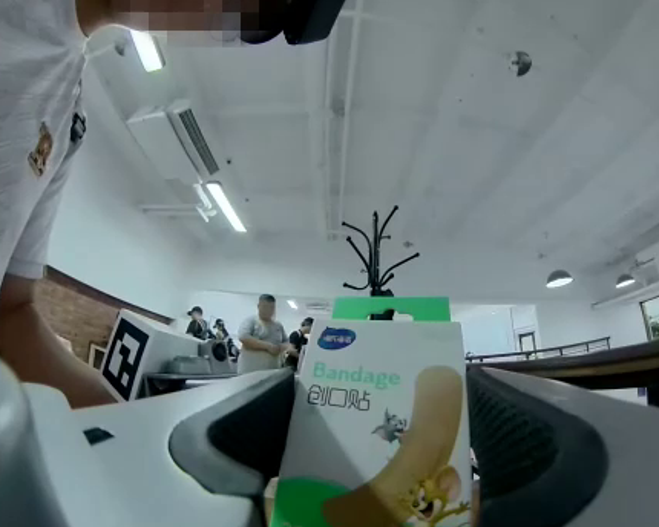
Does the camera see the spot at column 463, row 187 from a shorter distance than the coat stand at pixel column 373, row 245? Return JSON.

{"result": false}

